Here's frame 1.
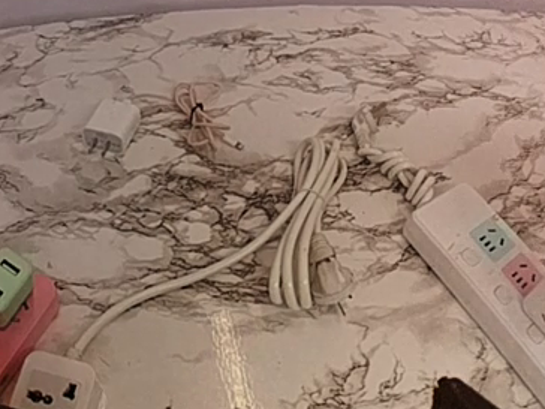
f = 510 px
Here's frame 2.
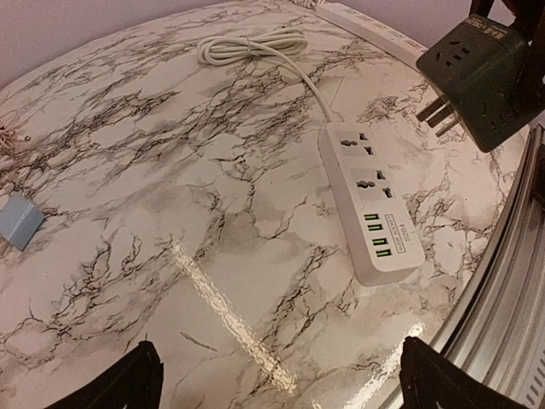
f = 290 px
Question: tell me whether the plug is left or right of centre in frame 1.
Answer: Left.

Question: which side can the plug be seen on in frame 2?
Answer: Right.

